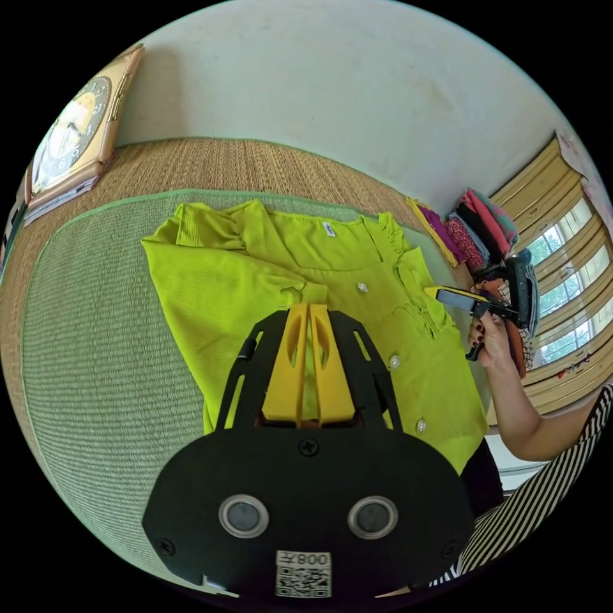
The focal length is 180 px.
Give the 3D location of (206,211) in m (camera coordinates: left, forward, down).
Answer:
(0.133, 0.188, -0.131)

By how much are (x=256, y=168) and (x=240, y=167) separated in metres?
0.040

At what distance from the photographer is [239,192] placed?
288 mm

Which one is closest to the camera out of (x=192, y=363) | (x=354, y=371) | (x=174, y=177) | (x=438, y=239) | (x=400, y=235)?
(x=354, y=371)

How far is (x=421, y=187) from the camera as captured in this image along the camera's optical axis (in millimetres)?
745

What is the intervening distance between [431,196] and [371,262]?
0.992 m

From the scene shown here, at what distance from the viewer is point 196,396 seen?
0.163 m

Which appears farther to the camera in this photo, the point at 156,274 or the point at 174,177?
the point at 174,177

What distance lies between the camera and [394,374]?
277mm

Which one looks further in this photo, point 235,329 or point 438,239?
point 438,239

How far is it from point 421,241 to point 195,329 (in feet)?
2.531

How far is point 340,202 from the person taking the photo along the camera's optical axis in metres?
0.424

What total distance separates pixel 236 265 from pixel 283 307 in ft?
0.251

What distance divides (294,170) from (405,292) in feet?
1.409

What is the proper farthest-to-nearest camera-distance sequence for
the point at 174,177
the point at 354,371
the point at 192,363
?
the point at 174,177 > the point at 192,363 > the point at 354,371

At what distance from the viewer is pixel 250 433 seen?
0.050 meters

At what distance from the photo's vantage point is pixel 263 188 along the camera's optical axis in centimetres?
32.2

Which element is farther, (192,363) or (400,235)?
(400,235)

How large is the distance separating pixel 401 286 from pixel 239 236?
0.350 metres

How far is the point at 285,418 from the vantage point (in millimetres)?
61

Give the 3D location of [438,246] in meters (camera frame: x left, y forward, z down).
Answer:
(-0.645, 0.715, -0.323)

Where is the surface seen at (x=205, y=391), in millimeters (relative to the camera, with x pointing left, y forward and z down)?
(101, 148, 77)

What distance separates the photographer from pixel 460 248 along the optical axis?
868 mm
